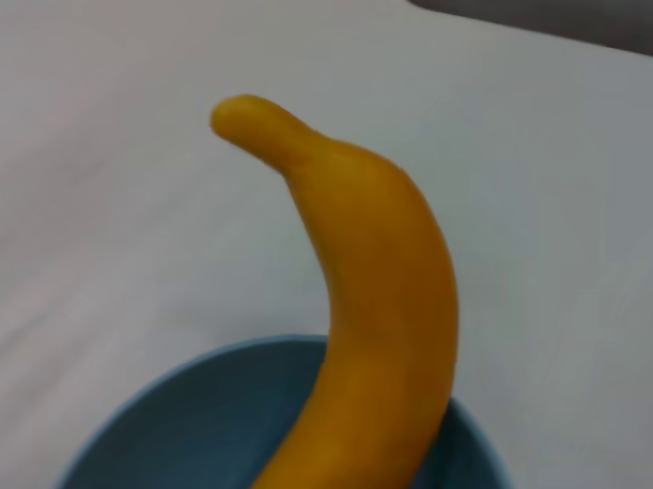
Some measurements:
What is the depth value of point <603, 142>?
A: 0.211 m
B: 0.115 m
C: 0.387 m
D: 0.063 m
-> C
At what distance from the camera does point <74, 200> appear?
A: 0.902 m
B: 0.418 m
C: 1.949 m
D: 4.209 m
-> B
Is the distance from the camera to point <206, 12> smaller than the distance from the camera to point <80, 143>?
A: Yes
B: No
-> B
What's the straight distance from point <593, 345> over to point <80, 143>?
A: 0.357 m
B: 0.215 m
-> A
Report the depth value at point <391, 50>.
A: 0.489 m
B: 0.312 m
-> A
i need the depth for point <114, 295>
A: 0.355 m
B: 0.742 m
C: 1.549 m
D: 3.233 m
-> A
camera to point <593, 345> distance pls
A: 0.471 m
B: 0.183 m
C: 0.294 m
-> C
